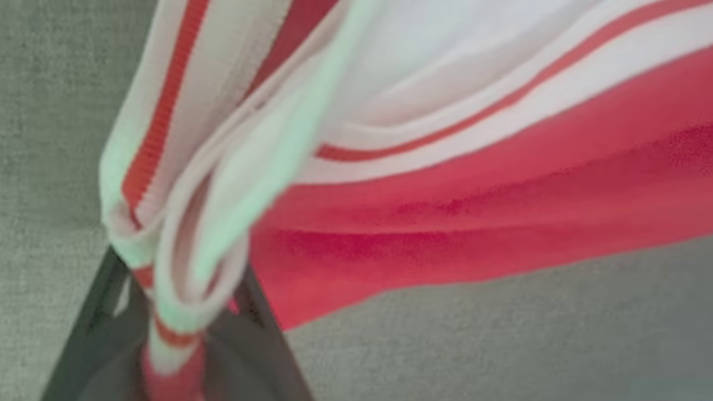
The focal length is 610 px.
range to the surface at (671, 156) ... 182 millimetres.
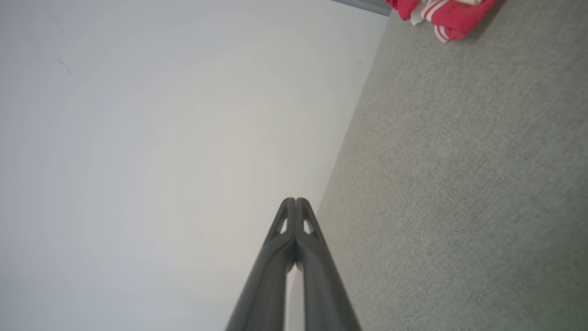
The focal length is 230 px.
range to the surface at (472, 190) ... 139 millimetres.
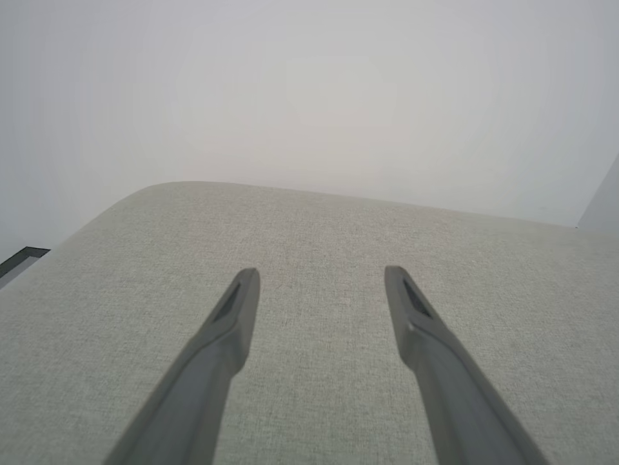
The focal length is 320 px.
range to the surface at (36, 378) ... 207 millimetres.
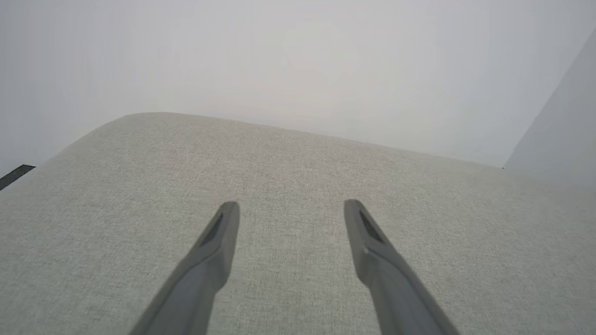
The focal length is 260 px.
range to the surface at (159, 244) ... 215 millimetres.
